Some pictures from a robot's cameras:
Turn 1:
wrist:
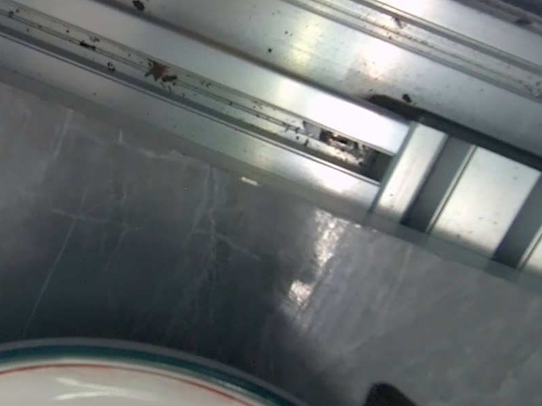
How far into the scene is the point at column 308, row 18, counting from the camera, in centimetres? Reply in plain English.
That's 12.5 centimeters.
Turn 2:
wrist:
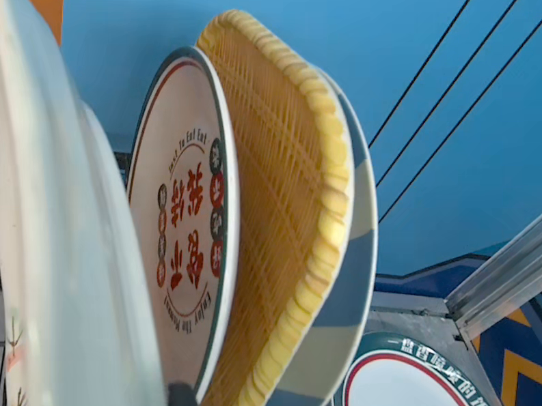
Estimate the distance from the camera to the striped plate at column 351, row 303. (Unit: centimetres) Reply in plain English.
Looks like 20.8 centimeters.
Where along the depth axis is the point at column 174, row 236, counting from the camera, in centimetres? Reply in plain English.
28.7 centimeters.
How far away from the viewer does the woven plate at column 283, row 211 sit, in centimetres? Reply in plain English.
About 22.7 centimeters.
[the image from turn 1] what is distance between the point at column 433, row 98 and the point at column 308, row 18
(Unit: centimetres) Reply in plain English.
About 3.9 centimeters, straight-line.
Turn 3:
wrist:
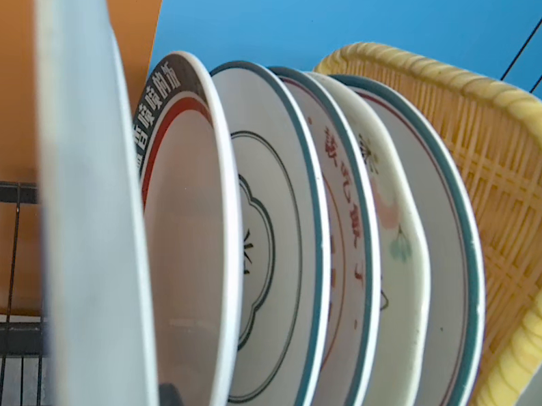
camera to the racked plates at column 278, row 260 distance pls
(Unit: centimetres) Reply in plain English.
21.6 centimeters from the camera.
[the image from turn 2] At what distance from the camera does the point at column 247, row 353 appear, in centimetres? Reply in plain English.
It's about 22.1 centimeters away.
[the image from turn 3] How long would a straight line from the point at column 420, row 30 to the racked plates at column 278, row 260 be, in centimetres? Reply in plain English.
Close to 28.9 centimeters.
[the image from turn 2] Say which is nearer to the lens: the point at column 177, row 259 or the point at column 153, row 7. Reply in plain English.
That's the point at column 177, row 259.
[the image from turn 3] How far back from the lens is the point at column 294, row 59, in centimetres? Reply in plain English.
About 40.5 centimeters from the camera.
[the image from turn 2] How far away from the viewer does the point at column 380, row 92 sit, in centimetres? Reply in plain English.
About 47.1 centimeters.
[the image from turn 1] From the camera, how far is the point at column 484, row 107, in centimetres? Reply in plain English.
The camera is 14.0 centimeters from the point at column 484, row 107.
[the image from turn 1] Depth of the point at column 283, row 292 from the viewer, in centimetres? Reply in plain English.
14.4 centimeters.
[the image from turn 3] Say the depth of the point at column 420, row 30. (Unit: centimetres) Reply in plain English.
About 42.5 centimeters from the camera.
